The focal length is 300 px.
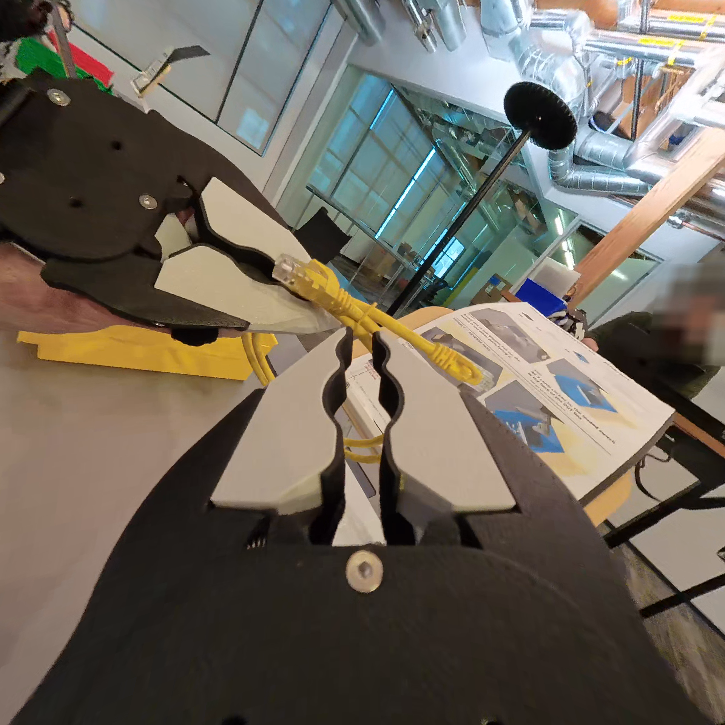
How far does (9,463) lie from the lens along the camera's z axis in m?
0.280

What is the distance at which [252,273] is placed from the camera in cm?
16.5

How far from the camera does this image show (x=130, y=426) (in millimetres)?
373

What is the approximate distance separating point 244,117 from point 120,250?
5.538m

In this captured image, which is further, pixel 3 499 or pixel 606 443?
pixel 606 443

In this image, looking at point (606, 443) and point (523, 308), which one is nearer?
point (606, 443)

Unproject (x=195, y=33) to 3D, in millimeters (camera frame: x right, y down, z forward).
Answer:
(-1917, -3780, 3490)

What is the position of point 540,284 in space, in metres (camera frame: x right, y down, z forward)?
(0.859, -0.374, 1.465)

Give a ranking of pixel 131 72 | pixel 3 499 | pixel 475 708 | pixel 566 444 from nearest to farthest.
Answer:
pixel 475 708, pixel 3 499, pixel 566 444, pixel 131 72

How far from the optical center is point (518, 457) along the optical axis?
0.244 ft

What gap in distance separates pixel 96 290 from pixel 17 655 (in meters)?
0.278

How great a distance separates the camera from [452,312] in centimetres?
48.7

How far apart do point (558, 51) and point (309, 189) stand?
346.6 cm

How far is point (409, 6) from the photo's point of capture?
292.2cm

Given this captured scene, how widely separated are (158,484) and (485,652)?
68mm

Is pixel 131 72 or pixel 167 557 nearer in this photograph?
pixel 167 557

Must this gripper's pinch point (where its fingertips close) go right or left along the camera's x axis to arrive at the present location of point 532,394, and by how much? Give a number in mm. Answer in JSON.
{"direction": "right", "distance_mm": 216}

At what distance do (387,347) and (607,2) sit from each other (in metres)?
3.754

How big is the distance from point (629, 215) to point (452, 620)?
9.671 ft

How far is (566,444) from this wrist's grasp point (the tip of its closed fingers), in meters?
0.320

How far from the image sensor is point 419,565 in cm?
5.1

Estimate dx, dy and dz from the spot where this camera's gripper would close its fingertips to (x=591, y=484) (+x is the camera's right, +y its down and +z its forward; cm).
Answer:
(24.0, 14.3, 16.6)

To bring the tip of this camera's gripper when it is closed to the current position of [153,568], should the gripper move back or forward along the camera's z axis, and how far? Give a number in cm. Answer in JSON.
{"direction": "back", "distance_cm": 9.9}

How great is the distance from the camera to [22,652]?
209 millimetres

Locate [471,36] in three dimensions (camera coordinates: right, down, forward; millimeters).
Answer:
(1073, -3226, 3006)

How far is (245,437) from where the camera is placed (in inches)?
3.10

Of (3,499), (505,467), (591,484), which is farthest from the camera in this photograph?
(591,484)
